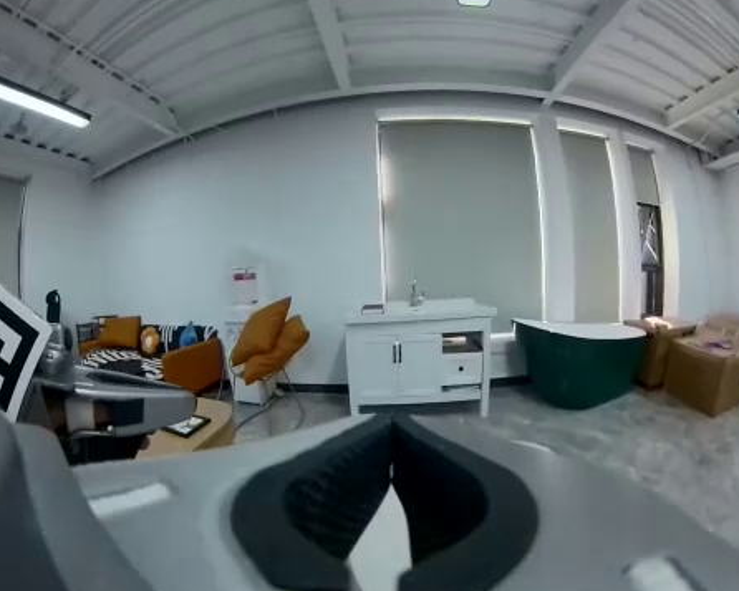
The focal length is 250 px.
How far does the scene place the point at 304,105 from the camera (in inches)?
77.64

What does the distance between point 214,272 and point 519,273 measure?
2.772m

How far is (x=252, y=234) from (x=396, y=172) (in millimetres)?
1362

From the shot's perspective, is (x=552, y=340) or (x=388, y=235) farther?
(x=388, y=235)

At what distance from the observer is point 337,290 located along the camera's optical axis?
206.2 centimetres

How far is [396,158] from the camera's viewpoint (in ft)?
6.614

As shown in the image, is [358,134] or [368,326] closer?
[368,326]

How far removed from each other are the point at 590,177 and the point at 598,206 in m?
0.297

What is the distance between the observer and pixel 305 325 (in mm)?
2106

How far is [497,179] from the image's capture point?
6.339 feet

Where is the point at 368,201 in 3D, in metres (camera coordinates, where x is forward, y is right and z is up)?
(1.983, -0.014, 0.771)

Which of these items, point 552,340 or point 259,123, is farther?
point 259,123

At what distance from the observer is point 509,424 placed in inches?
54.39

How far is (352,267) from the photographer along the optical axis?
6.682ft

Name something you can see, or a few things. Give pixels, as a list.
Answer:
- white seat (378,555)

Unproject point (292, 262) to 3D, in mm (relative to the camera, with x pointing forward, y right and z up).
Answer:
(2083, -650, 277)

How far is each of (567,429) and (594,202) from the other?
2.118 meters

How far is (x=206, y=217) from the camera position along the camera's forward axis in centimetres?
215.9
